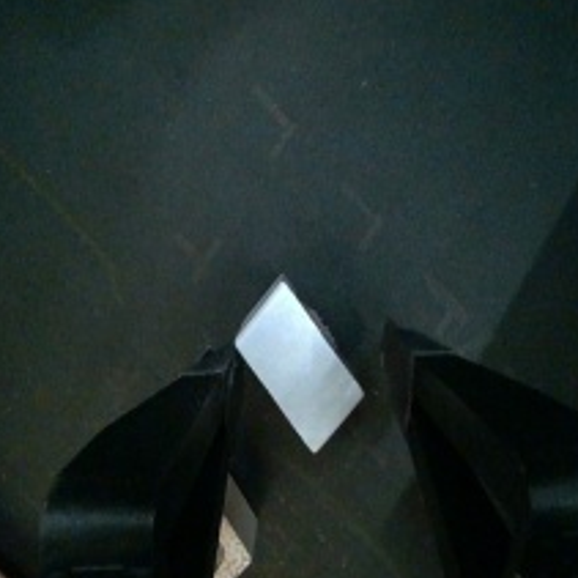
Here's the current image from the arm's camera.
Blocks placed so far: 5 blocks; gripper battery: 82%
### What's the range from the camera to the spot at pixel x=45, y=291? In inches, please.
Roughly 6.9 inches

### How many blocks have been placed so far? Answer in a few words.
5 blocks

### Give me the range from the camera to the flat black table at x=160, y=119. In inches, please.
Roughly 6.7 inches

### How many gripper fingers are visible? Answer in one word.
Two

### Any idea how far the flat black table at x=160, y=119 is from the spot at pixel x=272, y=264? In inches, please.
Roughly 2.4 inches

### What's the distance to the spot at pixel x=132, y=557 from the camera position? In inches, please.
Roughly 2.8 inches

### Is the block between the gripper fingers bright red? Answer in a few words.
No, it's silvery white.

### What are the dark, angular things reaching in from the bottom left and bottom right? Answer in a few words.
The gripper's fingers.

